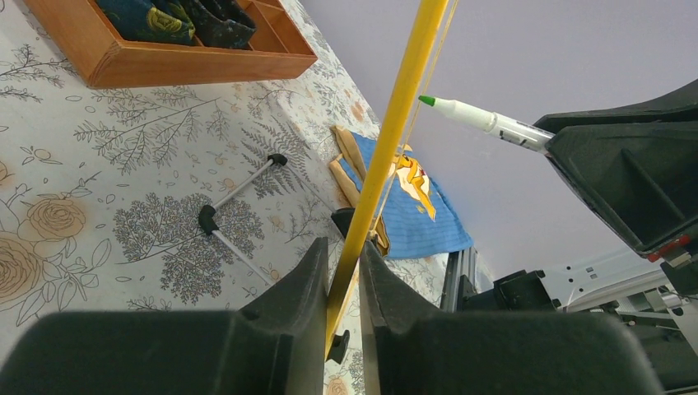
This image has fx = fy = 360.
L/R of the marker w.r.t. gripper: Right.
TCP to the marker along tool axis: 4.3 centimeters.
